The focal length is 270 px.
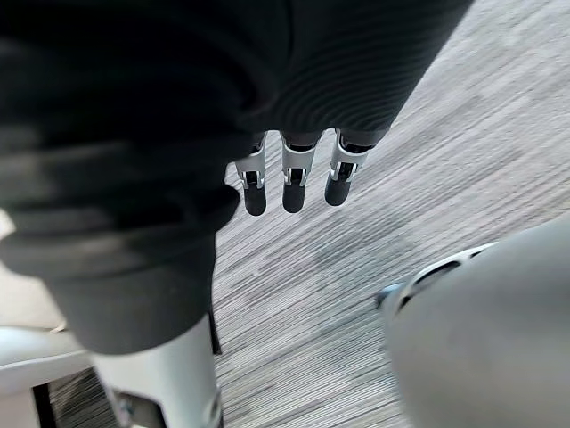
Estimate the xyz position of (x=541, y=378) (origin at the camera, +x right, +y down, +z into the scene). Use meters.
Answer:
(0.152, 0.088, 0.152)

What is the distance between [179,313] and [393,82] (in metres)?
0.079

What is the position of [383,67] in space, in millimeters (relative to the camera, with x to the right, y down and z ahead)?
(25, -37, 63)

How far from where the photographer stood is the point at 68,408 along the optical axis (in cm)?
83.3

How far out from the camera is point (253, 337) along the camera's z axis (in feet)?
2.179

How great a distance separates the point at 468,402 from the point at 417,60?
228 mm

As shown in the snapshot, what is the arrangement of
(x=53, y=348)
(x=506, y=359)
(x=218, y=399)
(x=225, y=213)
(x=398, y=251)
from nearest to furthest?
(x=225, y=213), (x=218, y=399), (x=506, y=359), (x=53, y=348), (x=398, y=251)

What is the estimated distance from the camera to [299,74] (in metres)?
0.060

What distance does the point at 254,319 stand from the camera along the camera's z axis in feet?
2.190

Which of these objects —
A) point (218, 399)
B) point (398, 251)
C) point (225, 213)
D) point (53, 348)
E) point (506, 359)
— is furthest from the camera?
point (398, 251)

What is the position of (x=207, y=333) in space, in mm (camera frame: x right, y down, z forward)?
(-20, 30, 76)

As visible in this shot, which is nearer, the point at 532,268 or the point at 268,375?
the point at 532,268

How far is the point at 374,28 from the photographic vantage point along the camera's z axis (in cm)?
5.3

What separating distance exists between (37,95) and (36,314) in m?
0.540

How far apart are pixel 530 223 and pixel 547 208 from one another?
0.036 metres

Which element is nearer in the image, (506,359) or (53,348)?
(506,359)

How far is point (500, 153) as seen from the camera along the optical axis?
1.598ft

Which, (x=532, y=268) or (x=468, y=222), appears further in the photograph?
(x=468, y=222)

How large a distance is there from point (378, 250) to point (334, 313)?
166 millimetres

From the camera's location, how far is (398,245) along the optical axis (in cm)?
54.5

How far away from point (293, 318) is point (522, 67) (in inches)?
26.28

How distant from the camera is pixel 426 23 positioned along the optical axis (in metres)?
0.055

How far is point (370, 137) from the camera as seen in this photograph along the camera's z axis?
0.111 meters
